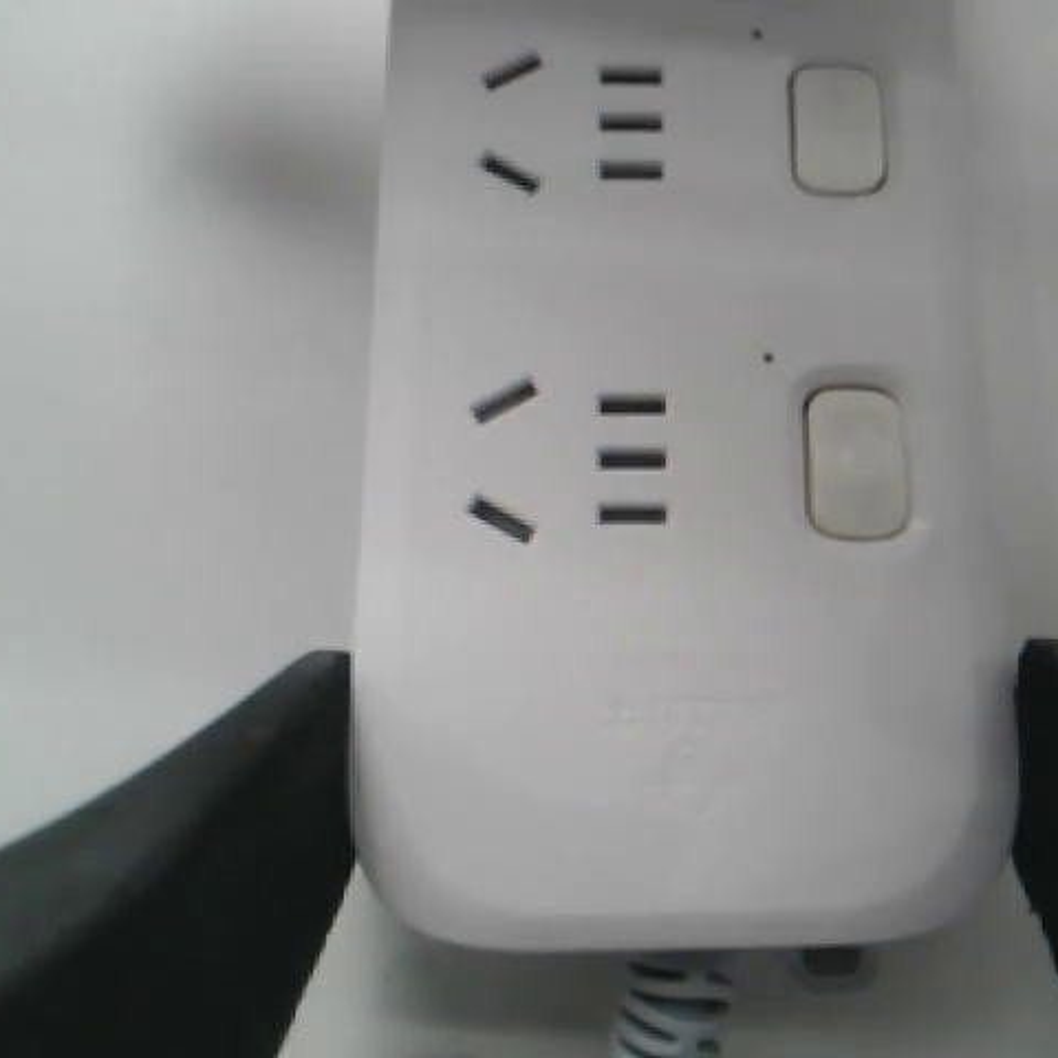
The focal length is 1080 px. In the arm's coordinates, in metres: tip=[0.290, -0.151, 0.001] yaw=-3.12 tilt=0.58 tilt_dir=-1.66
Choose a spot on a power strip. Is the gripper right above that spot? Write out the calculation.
Power strip: at (679, 750)
Spot straight below the gripper: (690, 769)
Offset right in the picture ≈ -0.003 m
Offset up in the picture ≈ 0.003 m
Picture right, in the arm's axes = (cos(yaw), sin(yaw)) = (cos(-3.12), sin(-3.12)) = (-1.000, -0.022)
Picture up, in the arm's axes = (-sin(yaw), cos(yaw)) = (0.022, -1.000)
Move = offset right * picture right + offset up * picture up = -0.003 * (-1.000, -0.022) + 0.003 * (0.022, -1.000) = (0.003, -0.003) m
Target = tip + move = (0.290, -0.151) + (0.003, -0.003) = (0.293, -0.154) m
Length of the move = sqrt(0.003^2 + (-0.003)^2) = 0.004 m
Lined up (within 0.02 m)? 0.004 < 0.02, so yes
